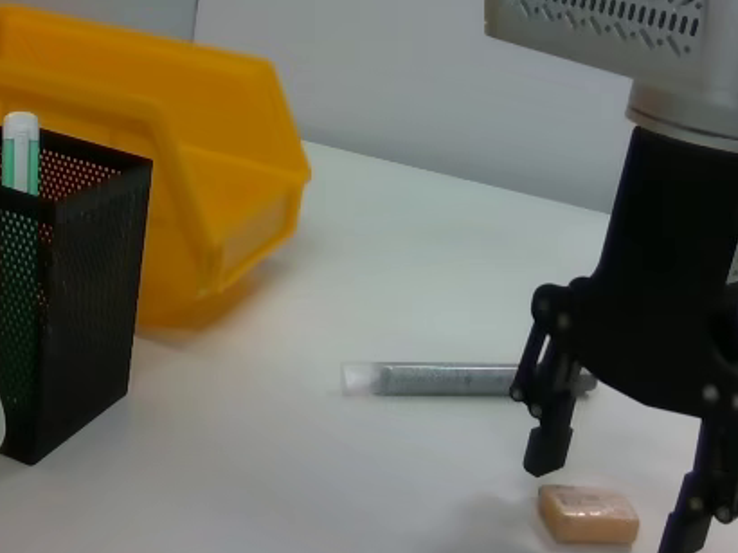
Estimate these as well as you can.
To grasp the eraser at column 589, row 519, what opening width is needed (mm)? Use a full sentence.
For the eraser at column 589, row 519, the width is 22 mm.

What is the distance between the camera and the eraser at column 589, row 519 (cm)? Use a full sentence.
The depth of the eraser at column 589, row 519 is 41.8 cm.

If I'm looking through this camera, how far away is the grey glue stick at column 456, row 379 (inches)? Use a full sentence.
In this image, the depth of the grey glue stick at column 456, row 379 is roughly 20.4 in.

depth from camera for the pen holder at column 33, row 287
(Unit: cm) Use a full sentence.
Looking through the camera, the pen holder at column 33, row 287 is about 40.2 cm away.

